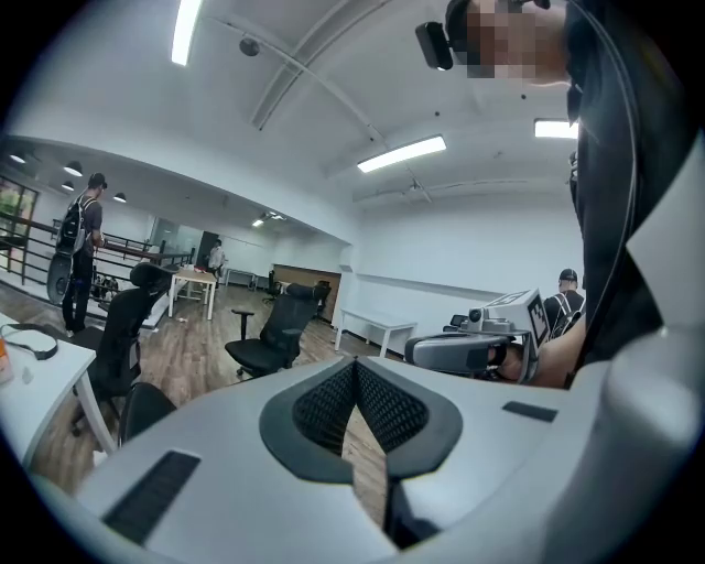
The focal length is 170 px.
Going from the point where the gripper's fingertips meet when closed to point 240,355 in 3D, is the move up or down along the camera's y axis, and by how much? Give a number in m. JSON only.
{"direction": "down", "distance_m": 0.553}

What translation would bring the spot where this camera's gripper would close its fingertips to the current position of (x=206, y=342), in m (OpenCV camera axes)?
(-2.004, 0.811, 1.625)

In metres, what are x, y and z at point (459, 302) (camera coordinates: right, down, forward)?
(1.705, 0.385, 2.395)

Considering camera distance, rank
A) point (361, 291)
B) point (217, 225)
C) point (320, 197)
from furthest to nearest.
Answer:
point (217, 225) → point (361, 291) → point (320, 197)

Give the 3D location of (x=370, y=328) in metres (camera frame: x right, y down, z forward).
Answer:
(0.366, 1.093, 3.500)

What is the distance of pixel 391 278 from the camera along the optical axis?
3.271m

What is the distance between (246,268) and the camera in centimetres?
555.1

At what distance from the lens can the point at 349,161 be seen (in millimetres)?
2712

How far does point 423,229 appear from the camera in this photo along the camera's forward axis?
2.948 metres

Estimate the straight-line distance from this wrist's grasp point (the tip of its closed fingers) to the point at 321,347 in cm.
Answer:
294.2

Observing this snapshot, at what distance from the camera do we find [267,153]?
2226mm

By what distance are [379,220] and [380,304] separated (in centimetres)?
189.8

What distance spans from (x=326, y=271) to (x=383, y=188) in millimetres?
2658

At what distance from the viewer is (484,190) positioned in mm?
2128

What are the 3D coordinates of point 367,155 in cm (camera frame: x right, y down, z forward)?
(23.3, -211.3, 247.5)

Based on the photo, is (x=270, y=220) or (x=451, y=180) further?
(x=270, y=220)

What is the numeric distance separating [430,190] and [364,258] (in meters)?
2.000

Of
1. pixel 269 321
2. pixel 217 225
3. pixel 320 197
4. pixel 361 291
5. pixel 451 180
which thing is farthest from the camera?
pixel 217 225

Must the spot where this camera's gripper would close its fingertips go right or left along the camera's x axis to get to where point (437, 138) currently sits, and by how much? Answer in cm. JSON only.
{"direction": "right", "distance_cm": 86.1}

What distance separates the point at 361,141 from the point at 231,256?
5627 mm

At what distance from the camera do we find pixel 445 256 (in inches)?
103.16

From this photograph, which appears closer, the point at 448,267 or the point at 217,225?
the point at 448,267

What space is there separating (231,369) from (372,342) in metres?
2.641

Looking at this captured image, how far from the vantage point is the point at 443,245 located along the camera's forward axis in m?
2.666

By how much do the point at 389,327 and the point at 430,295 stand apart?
3.598 ft

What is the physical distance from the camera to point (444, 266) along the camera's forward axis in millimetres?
2612

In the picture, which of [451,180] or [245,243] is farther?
[245,243]
